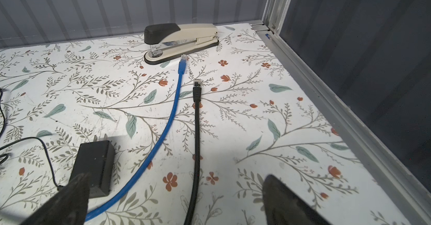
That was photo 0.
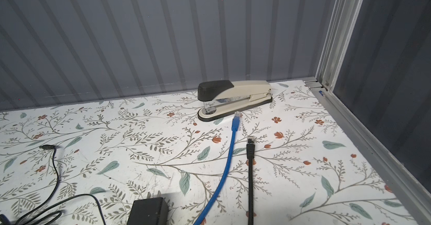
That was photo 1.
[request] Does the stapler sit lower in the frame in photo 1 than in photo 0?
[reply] Yes.
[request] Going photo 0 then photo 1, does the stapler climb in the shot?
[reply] No.
